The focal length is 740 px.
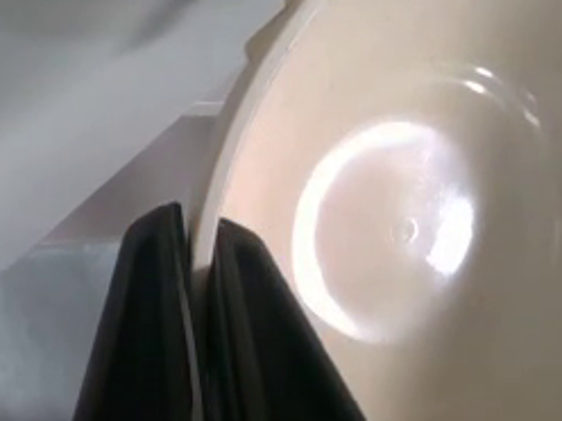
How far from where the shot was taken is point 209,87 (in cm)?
36.1

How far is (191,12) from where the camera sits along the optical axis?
0.912 feet

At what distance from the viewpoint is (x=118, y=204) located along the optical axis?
0.697 metres

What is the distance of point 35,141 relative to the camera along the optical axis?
1.169 feet

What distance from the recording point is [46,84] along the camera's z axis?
297 millimetres

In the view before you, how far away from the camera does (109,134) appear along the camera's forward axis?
1.244 ft

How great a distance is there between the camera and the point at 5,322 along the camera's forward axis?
0.723 m

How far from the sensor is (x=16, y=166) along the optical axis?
0.381 m

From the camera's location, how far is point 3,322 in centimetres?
72.1
